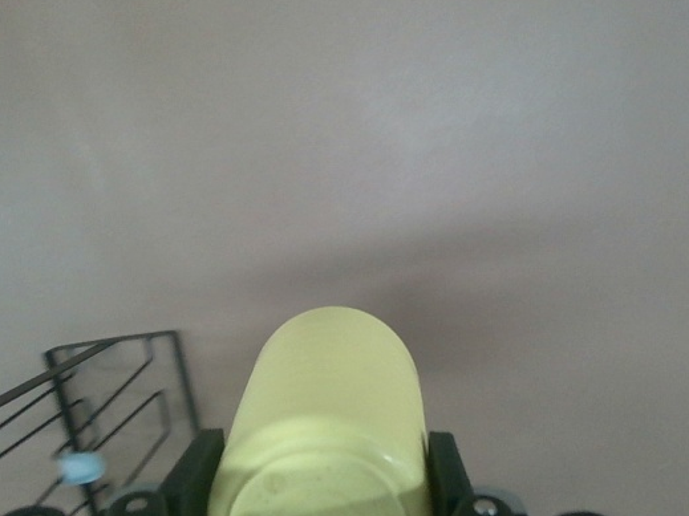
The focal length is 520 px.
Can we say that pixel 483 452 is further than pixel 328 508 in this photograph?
Yes

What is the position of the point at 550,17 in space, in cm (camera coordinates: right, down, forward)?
(15.4, -18.0, 38.1)

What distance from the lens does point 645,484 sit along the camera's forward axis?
0.424 meters

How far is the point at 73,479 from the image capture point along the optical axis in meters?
0.329

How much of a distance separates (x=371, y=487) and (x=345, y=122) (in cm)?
33.7

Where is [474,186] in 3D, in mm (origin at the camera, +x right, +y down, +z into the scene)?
(104, -57, 409)

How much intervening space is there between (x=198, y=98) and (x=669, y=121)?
0.372 m

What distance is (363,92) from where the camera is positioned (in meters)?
0.411

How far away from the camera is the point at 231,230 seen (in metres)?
0.445

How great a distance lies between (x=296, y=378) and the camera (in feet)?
0.479

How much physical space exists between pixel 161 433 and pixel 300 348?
0.380 metres

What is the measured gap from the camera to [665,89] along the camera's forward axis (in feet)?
1.232

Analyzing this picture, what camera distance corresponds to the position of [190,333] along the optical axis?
1.527 ft

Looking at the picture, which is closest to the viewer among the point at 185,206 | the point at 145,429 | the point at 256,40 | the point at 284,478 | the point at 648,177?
the point at 284,478

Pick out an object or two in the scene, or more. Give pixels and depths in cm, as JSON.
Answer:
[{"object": "yellow cup", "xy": [323, 458], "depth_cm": 12.2}]

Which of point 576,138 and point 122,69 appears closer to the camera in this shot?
point 576,138

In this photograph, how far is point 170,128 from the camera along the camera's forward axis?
1.441 ft

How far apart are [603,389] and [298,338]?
34.5cm
